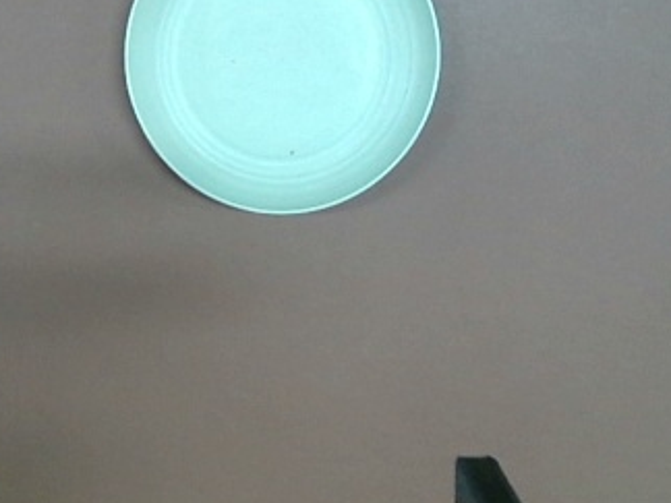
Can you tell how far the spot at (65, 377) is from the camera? The estimated depth of the spot at (65, 377) from the camera is 62.8 centimetres.
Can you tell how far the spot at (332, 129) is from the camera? The estimated depth of the spot at (332, 129) from the camera is 59.4 centimetres.
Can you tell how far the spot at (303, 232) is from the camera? The estimated depth of the spot at (303, 232) from the camera is 61.6 centimetres.
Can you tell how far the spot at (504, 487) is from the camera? The estimated depth of the spot at (504, 487) from the camera is 14.1 centimetres.
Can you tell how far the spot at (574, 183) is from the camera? The estimated depth of the spot at (574, 183) from the camera is 62.4 centimetres.
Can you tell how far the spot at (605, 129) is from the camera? The estimated depth of the spot at (605, 129) from the camera is 61.6 centimetres.
